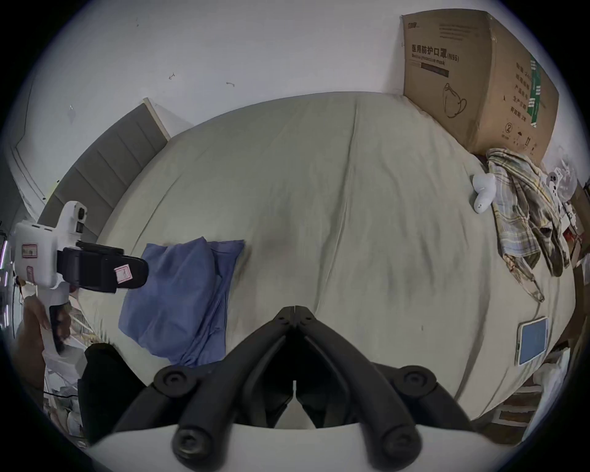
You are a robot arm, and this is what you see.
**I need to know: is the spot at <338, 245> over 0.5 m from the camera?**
no

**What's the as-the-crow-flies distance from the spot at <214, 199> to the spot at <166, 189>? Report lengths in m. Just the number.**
0.256

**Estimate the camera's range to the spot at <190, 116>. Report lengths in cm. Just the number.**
80.6

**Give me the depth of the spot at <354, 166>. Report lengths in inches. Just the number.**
12.4

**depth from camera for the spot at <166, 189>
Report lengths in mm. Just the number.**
437

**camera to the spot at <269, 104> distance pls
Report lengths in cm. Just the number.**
69.4

